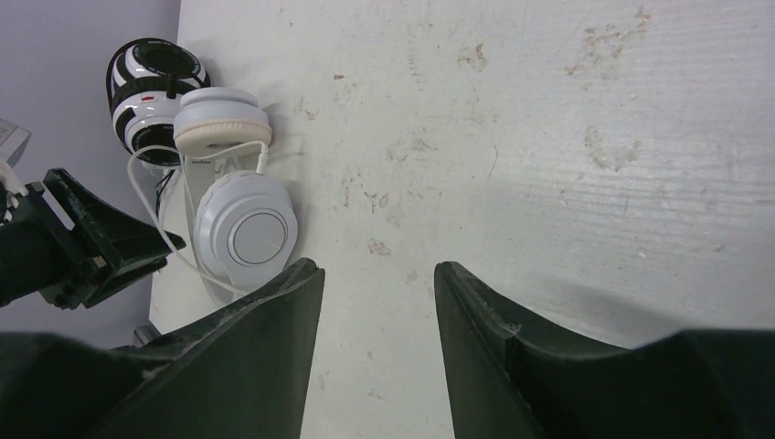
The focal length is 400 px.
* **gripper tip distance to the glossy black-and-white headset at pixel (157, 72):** 389 mm
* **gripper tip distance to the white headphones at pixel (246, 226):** 196 mm
